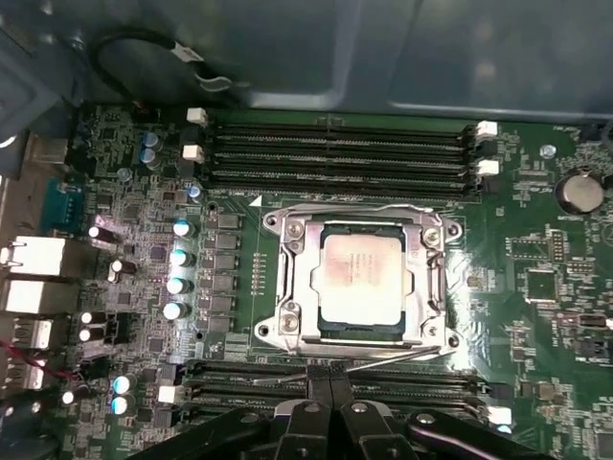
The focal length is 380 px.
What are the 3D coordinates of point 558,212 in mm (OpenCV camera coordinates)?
(134, -11, 198)

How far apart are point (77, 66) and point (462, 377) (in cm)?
22.9

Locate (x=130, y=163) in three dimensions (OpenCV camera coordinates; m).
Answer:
(-0.095, -0.038, 0.206)

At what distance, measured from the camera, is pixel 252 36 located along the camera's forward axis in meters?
0.160

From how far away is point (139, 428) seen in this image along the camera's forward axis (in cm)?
18.2

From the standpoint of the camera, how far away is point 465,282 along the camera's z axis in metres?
0.192

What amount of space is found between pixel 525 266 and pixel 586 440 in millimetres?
85

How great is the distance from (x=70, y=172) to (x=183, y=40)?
0.089 meters

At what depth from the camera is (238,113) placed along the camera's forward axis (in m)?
0.209

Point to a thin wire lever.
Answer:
[397, 358]

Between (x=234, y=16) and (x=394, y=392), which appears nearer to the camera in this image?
(x=234, y=16)

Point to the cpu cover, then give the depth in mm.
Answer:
[289,278], 188 mm

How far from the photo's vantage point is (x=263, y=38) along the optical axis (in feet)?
0.525

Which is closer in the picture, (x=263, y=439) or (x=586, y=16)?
(x=263, y=439)

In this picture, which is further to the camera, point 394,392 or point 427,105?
point 427,105

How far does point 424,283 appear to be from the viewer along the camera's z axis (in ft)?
0.611

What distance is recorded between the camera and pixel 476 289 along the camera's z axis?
19.2 cm

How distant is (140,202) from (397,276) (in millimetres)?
139

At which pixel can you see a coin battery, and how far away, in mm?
(580, 191), 194 mm

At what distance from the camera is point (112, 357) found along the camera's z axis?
0.187 metres
